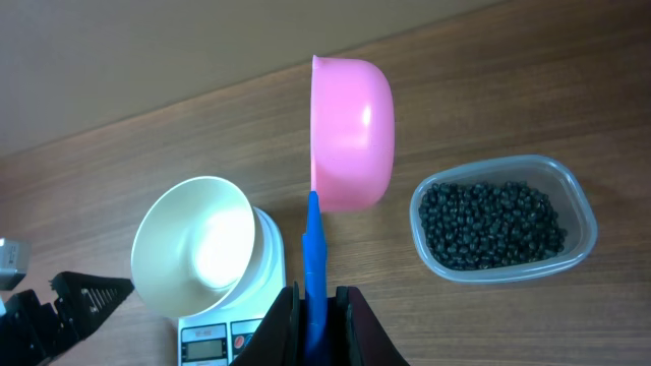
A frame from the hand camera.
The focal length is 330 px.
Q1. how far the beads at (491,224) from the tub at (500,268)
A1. 53 mm

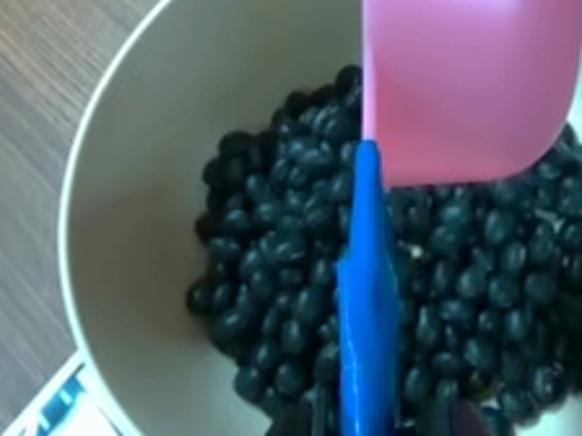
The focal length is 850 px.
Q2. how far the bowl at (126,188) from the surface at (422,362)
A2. 92 mm

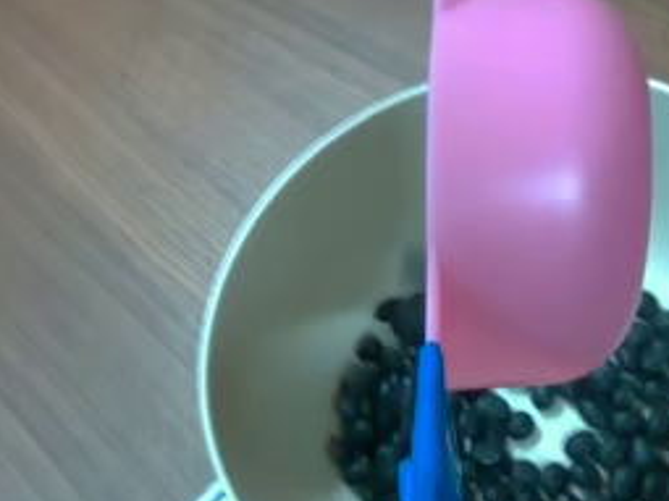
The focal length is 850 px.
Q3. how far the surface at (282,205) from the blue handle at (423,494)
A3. 180 mm

